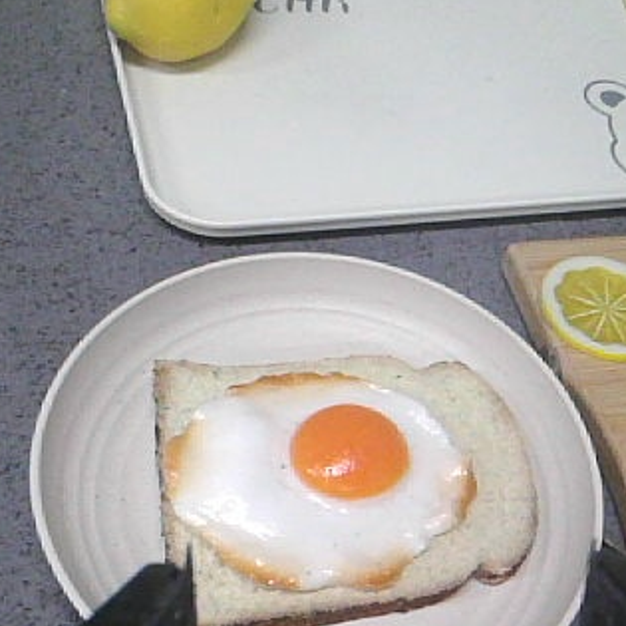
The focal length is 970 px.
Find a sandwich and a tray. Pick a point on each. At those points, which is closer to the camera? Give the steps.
Sandwich: pixel (332, 481), depth ≈ 33.4 cm
Tray: pixel (444, 98), depth ≈ 52.6 cm
Comparison: 33.4 < 52.6
Answer: sandwich
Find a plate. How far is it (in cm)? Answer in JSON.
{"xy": [104, 458], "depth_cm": 34.7}
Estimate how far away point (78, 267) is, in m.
0.410
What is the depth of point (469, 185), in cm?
48.4
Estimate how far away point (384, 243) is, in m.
0.451
